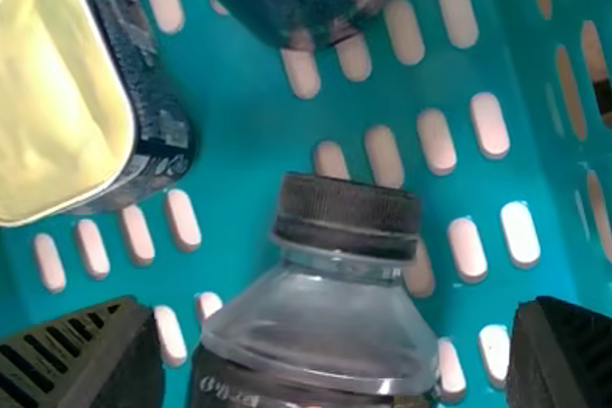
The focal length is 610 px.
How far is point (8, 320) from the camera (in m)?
0.211
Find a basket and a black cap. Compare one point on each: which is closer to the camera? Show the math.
Basket: pixel (466, 102), depth ≈ 19.8 cm
Black cap: pixel (324, 214), depth ≈ 15.4 cm
Comparison: 15.4 < 19.8
Closer: black cap
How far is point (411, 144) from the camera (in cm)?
20.1
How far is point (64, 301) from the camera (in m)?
0.219
